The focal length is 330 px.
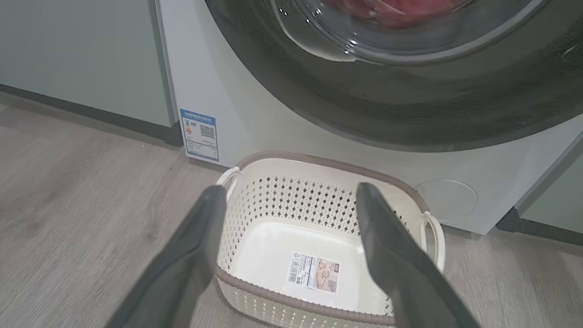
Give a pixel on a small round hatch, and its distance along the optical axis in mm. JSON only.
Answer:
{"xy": [445, 198], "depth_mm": 592}

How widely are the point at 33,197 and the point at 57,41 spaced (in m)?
0.30

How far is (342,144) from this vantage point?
1.865 ft

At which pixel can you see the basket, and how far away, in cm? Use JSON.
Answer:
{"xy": [275, 203], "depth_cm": 61.7}

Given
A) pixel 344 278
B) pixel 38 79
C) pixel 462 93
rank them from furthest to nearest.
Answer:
1. pixel 38 79
2. pixel 344 278
3. pixel 462 93

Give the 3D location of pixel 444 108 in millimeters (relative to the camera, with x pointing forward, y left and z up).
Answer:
(433, -204, 74)

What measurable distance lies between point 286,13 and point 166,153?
46.1 cm

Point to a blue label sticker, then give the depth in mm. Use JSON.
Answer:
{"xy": [199, 134], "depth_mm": 654}

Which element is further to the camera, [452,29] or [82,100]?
[82,100]

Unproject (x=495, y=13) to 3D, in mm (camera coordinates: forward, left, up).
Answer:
(391, -247, 183)

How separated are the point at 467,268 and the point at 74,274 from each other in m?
0.70

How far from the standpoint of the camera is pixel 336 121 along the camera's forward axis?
48.5 cm

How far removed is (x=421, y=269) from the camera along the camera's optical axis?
0.219 ft

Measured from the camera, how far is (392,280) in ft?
0.23

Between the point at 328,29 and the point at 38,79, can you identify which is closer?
the point at 328,29

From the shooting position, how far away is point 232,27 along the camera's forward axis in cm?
44.7

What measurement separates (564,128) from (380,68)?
278mm

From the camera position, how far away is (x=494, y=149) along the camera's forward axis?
0.50 m

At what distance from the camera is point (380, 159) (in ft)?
1.87

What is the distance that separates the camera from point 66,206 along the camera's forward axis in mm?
635

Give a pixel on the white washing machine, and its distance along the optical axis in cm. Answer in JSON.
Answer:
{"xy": [235, 97], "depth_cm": 56.6}
